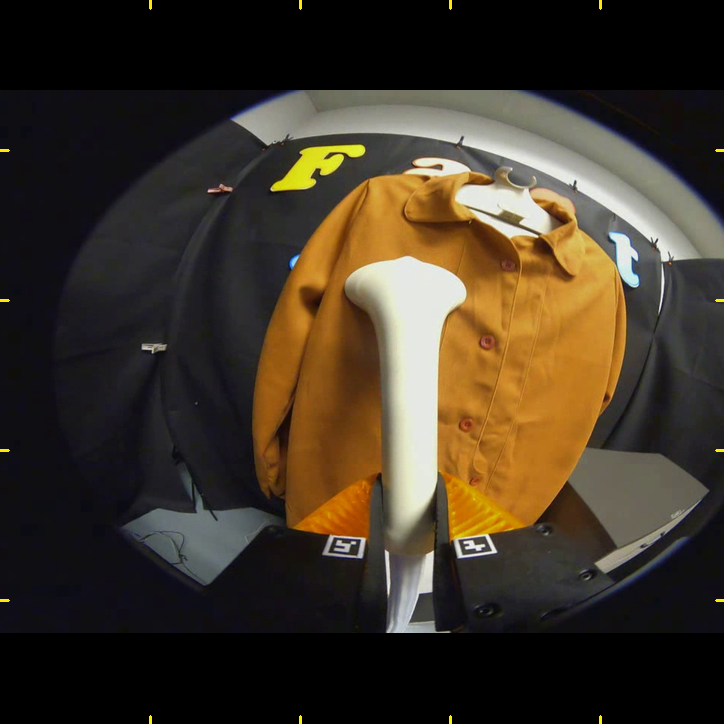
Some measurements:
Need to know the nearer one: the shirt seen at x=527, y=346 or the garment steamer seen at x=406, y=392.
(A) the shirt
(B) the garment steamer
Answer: B
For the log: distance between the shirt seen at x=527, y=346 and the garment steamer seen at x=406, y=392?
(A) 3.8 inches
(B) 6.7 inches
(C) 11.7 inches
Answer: B
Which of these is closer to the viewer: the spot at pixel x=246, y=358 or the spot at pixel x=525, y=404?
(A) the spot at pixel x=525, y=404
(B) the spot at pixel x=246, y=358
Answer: A
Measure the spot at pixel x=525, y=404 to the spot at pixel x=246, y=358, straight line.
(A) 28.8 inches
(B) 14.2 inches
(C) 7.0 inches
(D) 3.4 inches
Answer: A
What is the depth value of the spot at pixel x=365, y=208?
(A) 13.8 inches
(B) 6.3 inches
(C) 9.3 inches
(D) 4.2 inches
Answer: C
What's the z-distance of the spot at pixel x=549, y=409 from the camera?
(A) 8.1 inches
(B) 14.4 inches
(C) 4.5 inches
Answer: A
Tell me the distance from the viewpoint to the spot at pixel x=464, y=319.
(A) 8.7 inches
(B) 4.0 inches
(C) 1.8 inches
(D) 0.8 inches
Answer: A
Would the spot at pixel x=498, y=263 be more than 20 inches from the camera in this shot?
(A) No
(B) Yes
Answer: A
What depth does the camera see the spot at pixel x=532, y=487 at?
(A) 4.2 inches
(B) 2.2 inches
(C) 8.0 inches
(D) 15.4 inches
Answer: C
